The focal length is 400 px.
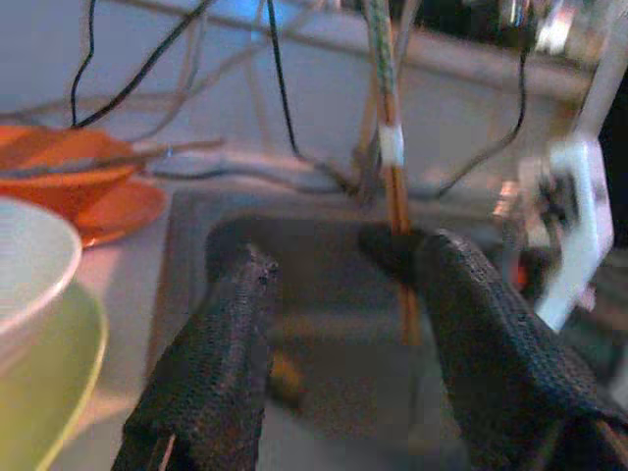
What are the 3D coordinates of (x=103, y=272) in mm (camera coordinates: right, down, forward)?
(-157, 24, 291)

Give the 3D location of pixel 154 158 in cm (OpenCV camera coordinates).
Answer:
(-14.8, -7.3, 35.9)

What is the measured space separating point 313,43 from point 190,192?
0.239 meters

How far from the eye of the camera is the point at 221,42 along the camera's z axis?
1.515 ft

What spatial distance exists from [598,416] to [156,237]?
1.164 ft

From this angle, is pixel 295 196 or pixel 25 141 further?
pixel 295 196

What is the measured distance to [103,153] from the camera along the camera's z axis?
1.302 feet

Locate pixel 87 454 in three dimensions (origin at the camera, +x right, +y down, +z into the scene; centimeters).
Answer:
(-9.4, 8.8, 16.2)

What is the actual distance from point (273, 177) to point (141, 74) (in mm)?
209

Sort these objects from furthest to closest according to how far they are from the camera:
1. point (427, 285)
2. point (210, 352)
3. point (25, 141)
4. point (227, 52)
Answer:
point (227, 52), point (25, 141), point (427, 285), point (210, 352)

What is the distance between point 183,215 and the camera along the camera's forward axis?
1.348 ft

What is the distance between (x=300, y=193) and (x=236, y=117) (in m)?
0.131

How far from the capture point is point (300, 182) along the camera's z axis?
1.851 ft

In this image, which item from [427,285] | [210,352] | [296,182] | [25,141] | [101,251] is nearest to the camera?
[210,352]

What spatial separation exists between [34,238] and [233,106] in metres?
0.366

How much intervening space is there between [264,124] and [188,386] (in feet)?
1.657

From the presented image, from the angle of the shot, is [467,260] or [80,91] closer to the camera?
[467,260]

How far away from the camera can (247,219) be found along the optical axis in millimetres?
456

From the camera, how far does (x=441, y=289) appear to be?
88 millimetres

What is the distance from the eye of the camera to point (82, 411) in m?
0.164

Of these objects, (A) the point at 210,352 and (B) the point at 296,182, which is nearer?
(A) the point at 210,352

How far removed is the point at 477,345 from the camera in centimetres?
7.1

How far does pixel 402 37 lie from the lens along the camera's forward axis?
18.97 inches
